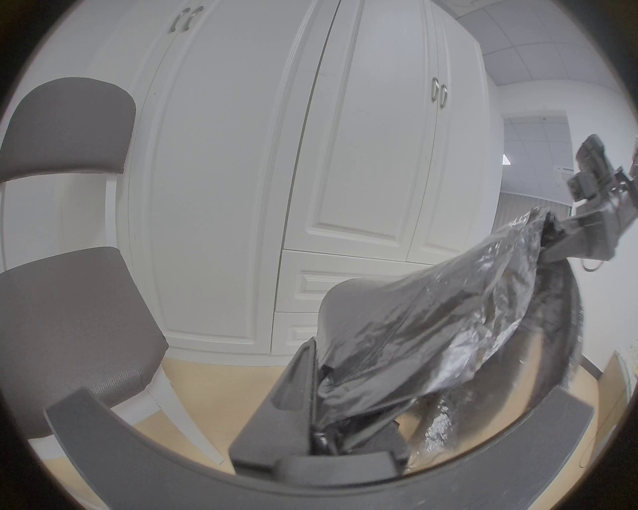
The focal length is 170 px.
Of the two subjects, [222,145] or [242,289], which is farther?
[242,289]

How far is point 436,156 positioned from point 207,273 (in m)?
0.752

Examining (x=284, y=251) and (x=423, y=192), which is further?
(x=423, y=192)

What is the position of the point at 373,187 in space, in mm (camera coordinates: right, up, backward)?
(144, 178, -421)

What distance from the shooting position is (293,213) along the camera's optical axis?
0.390 metres

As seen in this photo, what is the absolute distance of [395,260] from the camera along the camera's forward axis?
1.703 feet

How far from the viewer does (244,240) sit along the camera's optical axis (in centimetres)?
37.9

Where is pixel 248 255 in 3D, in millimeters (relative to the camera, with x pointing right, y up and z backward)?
(-165, 0, -393)

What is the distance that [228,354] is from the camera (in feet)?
1.568

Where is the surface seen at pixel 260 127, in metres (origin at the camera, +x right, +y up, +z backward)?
(-0.123, 0.274, -0.306)

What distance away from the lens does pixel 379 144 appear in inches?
15.17

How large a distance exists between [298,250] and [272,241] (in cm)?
6.7

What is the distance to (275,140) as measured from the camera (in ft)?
1.064

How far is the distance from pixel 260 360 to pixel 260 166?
0.587 meters

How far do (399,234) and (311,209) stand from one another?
0.283m

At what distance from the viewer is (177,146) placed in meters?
0.267

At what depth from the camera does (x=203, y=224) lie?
13.42 inches

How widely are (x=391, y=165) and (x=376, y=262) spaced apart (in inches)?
10.97

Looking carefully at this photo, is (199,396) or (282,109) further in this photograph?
(199,396)

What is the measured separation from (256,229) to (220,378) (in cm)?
50.1

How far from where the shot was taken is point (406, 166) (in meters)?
0.425
